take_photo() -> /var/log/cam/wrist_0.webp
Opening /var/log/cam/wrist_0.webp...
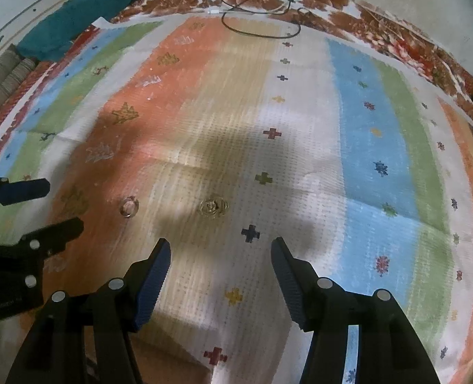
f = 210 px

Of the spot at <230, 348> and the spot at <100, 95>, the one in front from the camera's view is the spot at <230, 348>.
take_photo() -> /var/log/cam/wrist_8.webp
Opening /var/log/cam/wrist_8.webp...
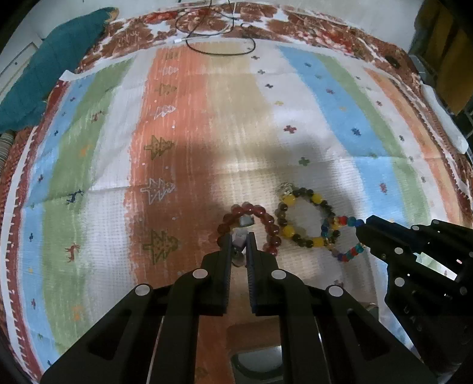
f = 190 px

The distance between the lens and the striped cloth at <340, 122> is 28.1 centimetres.
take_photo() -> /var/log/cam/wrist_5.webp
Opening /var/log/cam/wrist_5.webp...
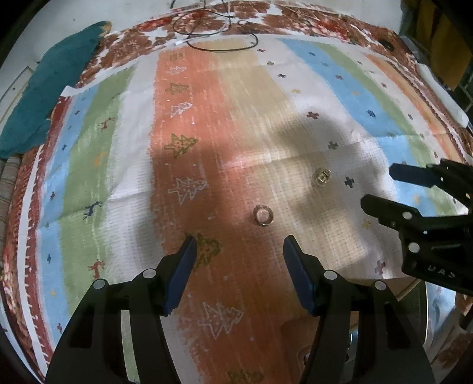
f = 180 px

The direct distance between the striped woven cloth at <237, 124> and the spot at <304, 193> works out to 12.3 centimetres.
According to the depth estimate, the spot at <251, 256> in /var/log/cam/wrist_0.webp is 17.3 centimetres from the camera.
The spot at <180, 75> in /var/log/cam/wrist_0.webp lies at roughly 26.6 centimetres from the camera.
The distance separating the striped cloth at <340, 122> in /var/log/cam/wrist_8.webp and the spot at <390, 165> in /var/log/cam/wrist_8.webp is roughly 12.7 centimetres.
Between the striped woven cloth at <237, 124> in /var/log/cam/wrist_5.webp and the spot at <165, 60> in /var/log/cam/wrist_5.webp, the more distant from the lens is the spot at <165, 60> in /var/log/cam/wrist_5.webp.
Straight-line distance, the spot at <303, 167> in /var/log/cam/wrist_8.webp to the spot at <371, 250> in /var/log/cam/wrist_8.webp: 14.7 centimetres.
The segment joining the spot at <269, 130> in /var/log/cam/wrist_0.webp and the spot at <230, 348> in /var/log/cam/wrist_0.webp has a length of 22.0 centimetres.
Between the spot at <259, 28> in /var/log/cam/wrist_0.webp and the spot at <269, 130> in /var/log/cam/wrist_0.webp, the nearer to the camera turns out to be the spot at <269, 130> in /var/log/cam/wrist_0.webp.
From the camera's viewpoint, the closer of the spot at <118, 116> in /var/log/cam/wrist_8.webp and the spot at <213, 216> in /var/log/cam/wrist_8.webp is the spot at <213, 216> in /var/log/cam/wrist_8.webp.
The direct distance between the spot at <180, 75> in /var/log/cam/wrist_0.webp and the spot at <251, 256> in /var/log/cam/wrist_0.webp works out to 26.1 centimetres.
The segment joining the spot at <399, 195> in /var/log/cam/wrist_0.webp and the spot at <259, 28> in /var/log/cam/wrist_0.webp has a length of 39.8 centimetres.
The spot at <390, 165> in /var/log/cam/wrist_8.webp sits 25.5 centimetres from the camera.
